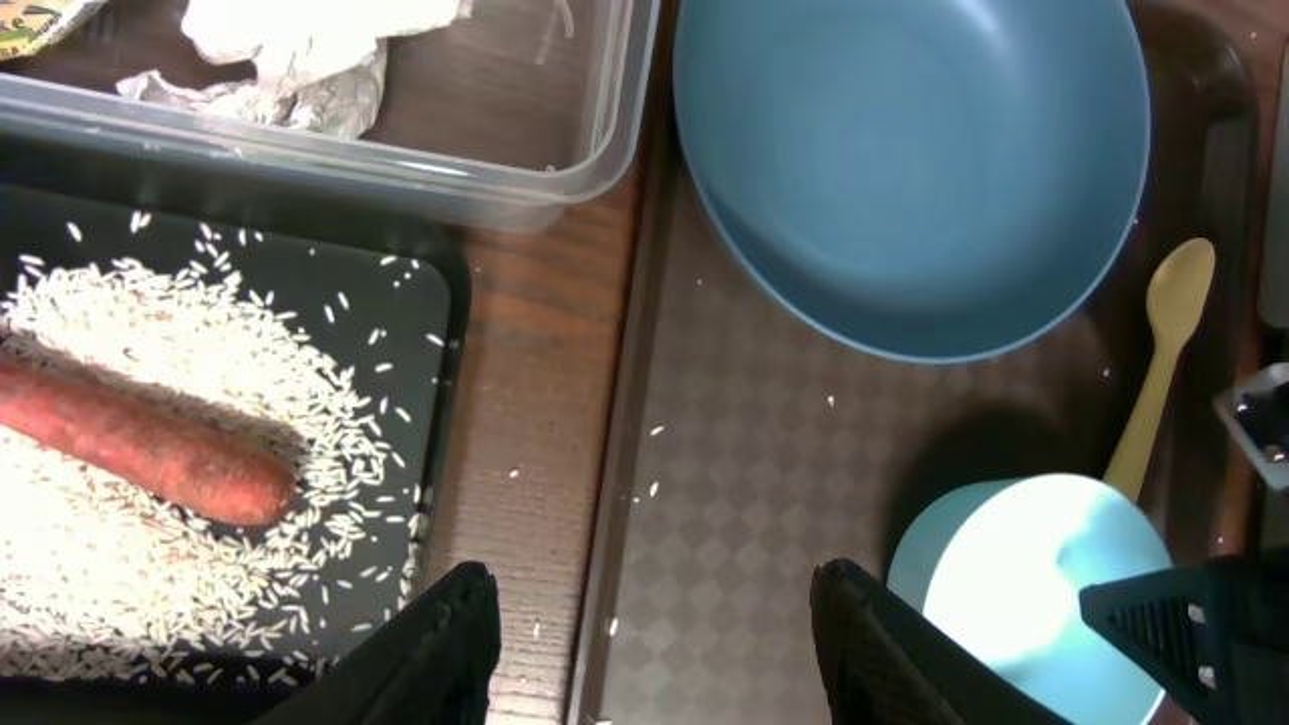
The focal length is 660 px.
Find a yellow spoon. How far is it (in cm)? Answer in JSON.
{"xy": [1183, 274], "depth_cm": 31.6}
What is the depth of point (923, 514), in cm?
29.4
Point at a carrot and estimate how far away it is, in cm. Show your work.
Position in the image: (176, 456)
Edges: (125, 477), (155, 409)
Span in pixels = sqrt((155 - 125)^2 + (477 - 409)^2) = 74 px
Physical span ≈ 2.3 cm
Distance from the camera = focal length * physical span / span in pixels = 660 * 2.3 / 74 = 20.5 cm
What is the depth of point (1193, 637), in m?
0.229
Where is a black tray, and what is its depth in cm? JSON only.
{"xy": [790, 442], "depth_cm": 28.3}
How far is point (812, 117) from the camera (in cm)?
28.5
